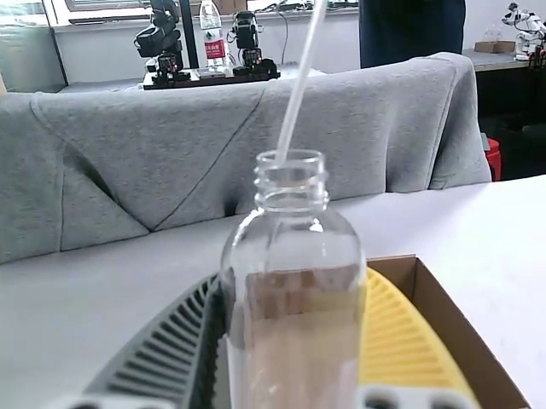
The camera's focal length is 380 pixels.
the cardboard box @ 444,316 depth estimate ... 0.28 m
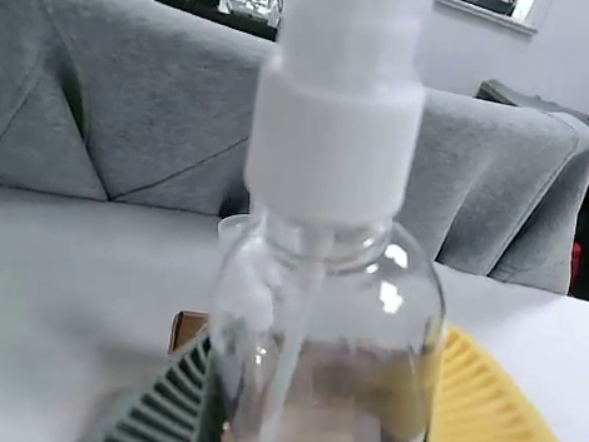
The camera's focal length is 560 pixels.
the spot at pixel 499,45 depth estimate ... 2.31 m
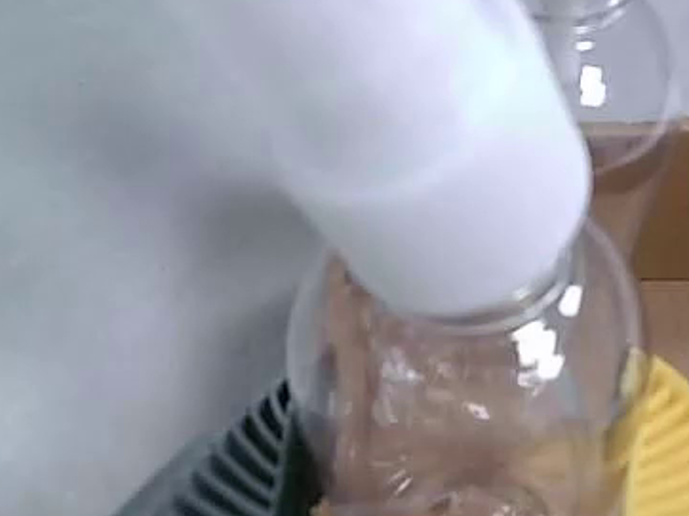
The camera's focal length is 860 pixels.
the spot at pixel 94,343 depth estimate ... 0.20 m
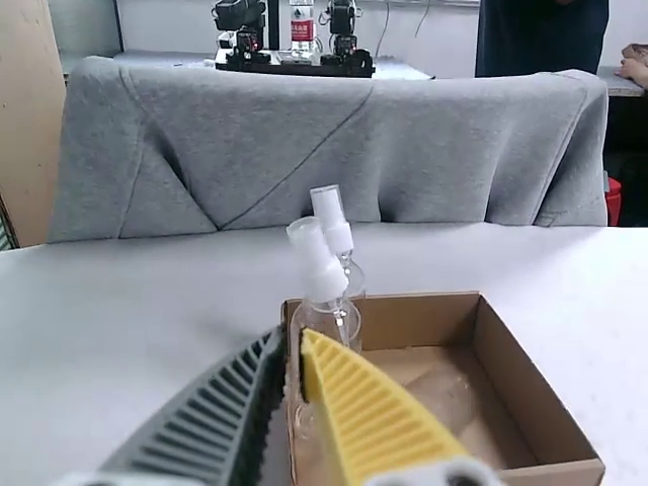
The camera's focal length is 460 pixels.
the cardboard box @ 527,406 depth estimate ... 0.29 m
